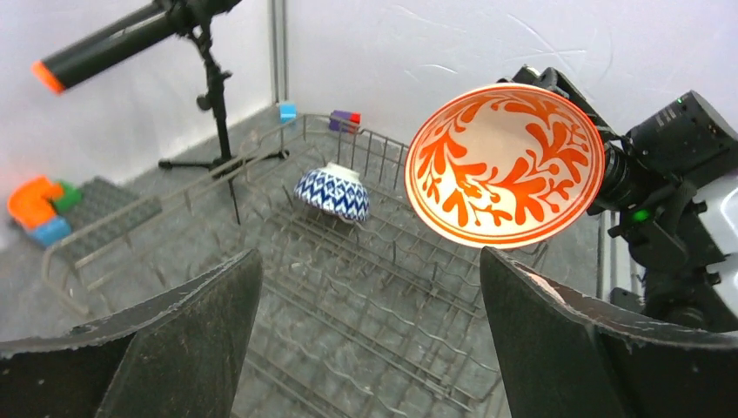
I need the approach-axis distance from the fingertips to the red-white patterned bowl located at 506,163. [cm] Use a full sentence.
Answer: For the fingertips to be even with the red-white patterned bowl located at 506,163, the arm must advance 10.7 cm.
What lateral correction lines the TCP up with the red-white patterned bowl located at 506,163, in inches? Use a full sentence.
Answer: Compared with the fingertips, the red-white patterned bowl located at 506,163 sits off to the side by 3.6 in right.
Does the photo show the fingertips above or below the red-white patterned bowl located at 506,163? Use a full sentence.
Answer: In the photo, the fingertips are below the red-white patterned bowl located at 506,163.
